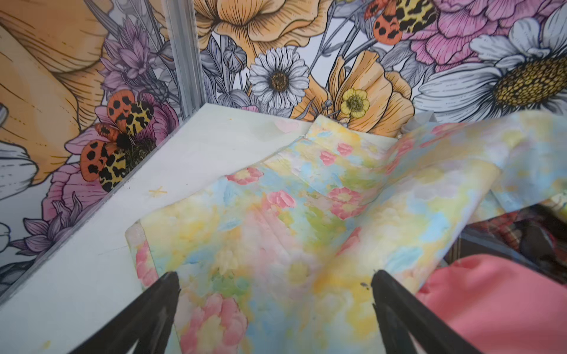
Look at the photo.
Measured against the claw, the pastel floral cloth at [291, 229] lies right.
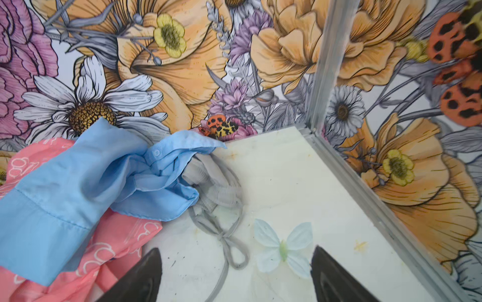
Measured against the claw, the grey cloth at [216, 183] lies left.
